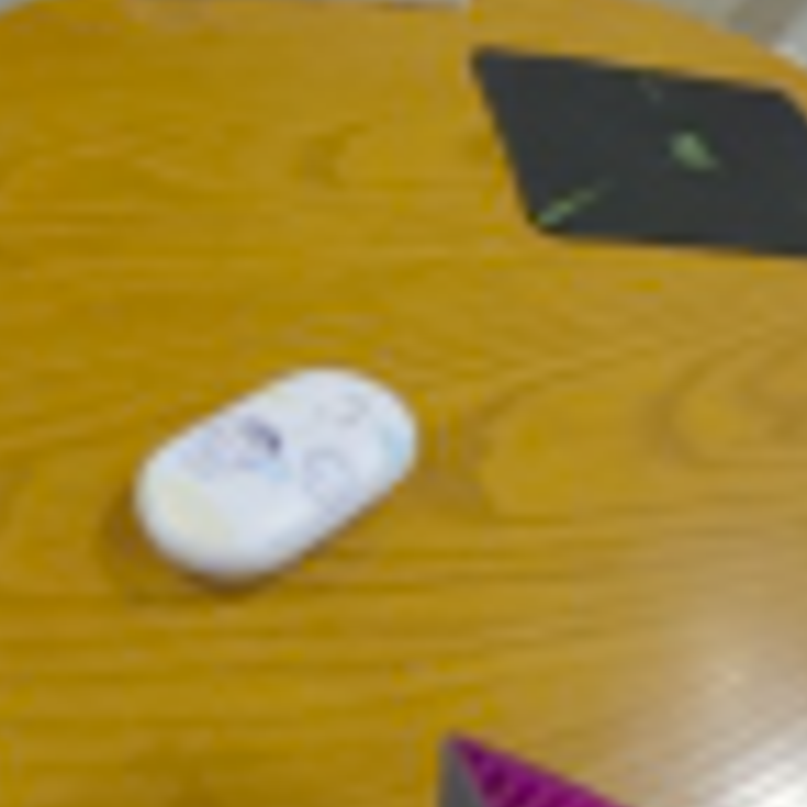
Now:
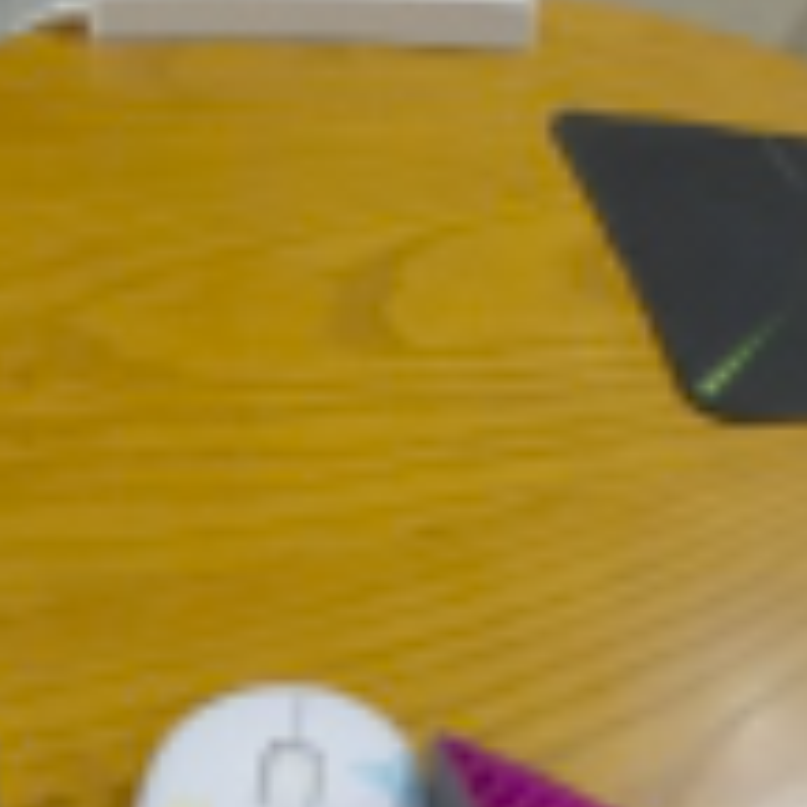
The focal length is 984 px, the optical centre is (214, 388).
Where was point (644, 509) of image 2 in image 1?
[491, 278]
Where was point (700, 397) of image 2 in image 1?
[542, 223]
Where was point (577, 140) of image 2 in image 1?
[487, 67]
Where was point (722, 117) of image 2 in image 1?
[610, 58]
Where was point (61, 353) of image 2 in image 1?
[126, 181]
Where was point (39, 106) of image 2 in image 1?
[103, 35]
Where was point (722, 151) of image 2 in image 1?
[602, 80]
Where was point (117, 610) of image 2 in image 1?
[162, 309]
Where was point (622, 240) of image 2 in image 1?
[506, 132]
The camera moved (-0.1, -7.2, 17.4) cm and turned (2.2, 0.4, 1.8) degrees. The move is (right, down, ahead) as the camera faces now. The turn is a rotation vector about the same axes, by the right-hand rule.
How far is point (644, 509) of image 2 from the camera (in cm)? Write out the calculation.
In image 1: (491, 278)
Lens distortion: too large to triangulate
Depth by eye: about 25.9 cm
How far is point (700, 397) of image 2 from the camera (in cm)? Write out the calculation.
In image 1: (542, 223)
Lens distortion: too large to triangulate
Depth by eye: about 29.0 cm
